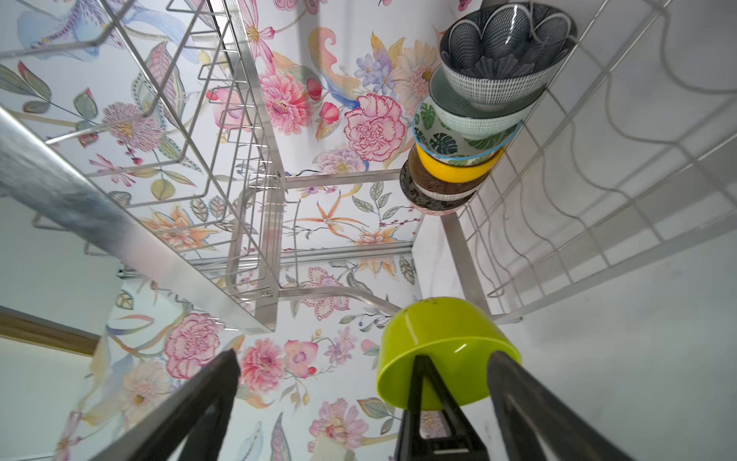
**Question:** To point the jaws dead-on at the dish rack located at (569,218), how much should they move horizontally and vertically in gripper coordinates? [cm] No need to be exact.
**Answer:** right 22, then down 3

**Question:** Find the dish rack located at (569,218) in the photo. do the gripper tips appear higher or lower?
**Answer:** lower

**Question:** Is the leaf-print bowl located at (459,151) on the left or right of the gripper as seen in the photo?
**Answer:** right

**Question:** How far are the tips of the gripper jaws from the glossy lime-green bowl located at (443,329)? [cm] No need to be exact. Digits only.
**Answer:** 11

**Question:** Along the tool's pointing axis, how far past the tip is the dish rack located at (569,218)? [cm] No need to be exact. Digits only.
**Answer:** 18

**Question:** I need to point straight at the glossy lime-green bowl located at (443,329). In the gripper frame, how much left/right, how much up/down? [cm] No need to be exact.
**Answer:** right 6, then down 6

